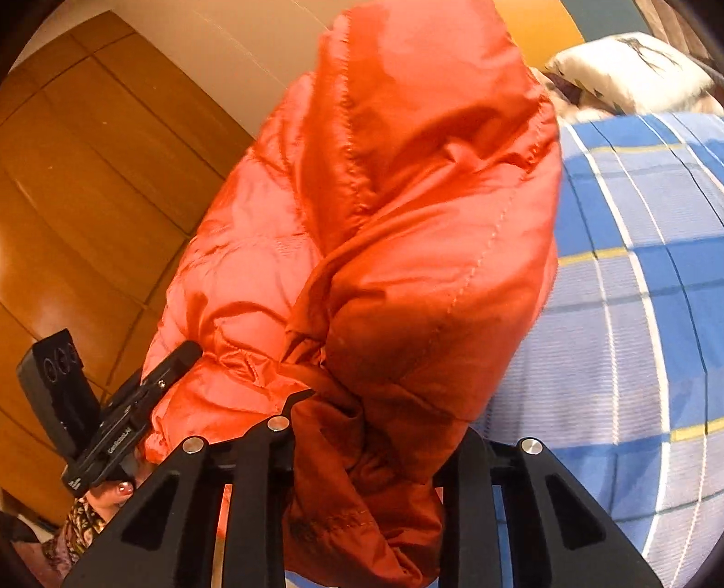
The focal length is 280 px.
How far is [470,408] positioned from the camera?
61mm

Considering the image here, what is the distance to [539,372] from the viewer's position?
162 millimetres

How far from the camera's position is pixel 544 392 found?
15.2 centimetres

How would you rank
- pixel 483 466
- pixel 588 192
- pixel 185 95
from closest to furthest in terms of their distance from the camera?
pixel 483 466
pixel 588 192
pixel 185 95

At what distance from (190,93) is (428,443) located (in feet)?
6.199

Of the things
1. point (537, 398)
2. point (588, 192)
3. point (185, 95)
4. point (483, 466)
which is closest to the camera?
point (483, 466)

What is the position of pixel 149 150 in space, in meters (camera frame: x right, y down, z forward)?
(-1.019, -0.697, 0.947)

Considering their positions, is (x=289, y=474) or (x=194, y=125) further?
(x=194, y=125)

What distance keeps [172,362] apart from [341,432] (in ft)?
0.446

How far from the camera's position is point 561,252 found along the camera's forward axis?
0.201 metres

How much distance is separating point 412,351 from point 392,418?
0.021 m

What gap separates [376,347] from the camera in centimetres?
6.5

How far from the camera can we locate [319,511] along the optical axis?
6.1cm

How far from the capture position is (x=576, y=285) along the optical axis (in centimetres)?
17.7

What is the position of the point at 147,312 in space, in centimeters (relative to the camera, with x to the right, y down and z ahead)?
(-87.9, 6.9, 91.8)

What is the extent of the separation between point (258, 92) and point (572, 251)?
1.664m

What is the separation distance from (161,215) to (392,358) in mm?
1357

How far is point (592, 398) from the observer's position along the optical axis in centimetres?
12.6

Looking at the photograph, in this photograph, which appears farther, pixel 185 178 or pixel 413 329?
pixel 185 178

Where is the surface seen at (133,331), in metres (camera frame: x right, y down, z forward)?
(-0.916, 0.144, 0.858)

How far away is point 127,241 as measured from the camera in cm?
87.2

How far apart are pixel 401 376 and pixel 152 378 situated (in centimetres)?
17.0

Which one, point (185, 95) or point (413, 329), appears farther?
point (185, 95)
